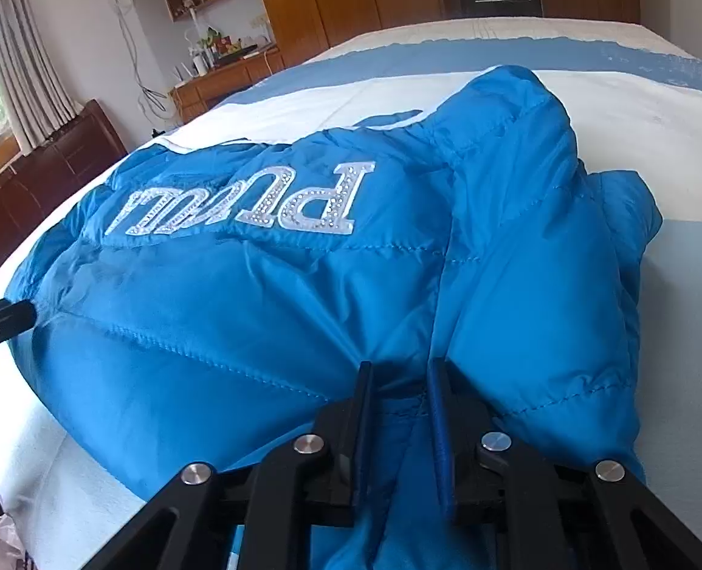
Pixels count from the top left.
Operator: What is the distance between the camera and point (130, 378)?
A. 113 mm
B. 59 mm
C. 31 mm
Robot: A. 113 mm
Operator: Point (333, 370) — depth?
A. 74 mm
B. 51 mm
C. 109 mm
D. 160 mm
Robot: C. 109 mm
Operator: If I'm looking through this camera, how far away is point (125, 269)?
A. 43 mm
B. 22 mm
C. 85 mm
D. 169 mm
Robot: D. 169 mm
Operator: Estimate, in the real 3D scene, the distance from point (521, 297) to point (134, 102).
A. 3090 mm
B. 6406 mm
C. 1491 mm
D. 13278 mm
Robot: A. 3090 mm
Operator: Need depth of point (521, 297) from the camera.
A. 46 mm
B. 95 mm
Robot: B. 95 mm
Operator: Which is further off, point (127, 171) or point (134, 102)?
A. point (134, 102)
B. point (127, 171)
Robot: A. point (134, 102)
